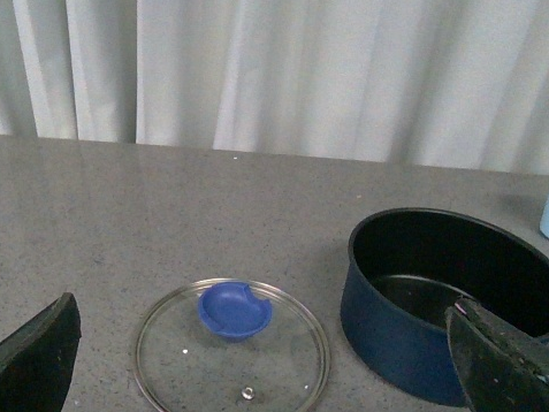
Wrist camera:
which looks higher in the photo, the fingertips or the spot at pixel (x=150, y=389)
the fingertips

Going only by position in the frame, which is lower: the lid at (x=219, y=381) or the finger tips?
the lid at (x=219, y=381)

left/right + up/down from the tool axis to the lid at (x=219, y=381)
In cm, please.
left: 0.7, then down: 23.4

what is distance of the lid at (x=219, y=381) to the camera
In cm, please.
37.3

